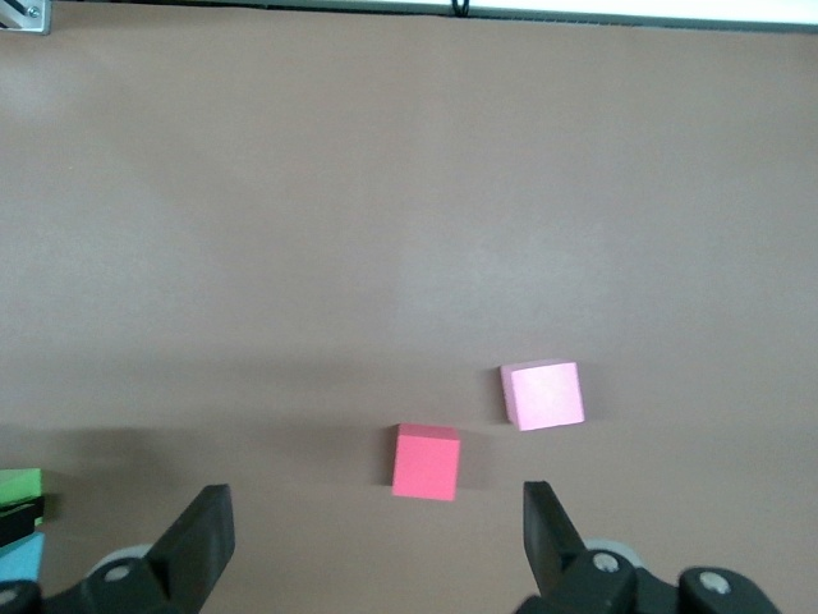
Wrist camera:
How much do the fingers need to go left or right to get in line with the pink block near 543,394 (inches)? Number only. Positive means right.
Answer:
5.6
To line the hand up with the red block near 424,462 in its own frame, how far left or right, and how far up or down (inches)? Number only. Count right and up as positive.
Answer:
(1.0, -4.9)
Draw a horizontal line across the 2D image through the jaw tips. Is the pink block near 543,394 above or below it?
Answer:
above
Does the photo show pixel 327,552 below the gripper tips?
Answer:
yes
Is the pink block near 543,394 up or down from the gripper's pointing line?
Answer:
down
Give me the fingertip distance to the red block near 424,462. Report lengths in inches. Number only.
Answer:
12.9
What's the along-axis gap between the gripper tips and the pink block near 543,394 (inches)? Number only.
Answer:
12.2
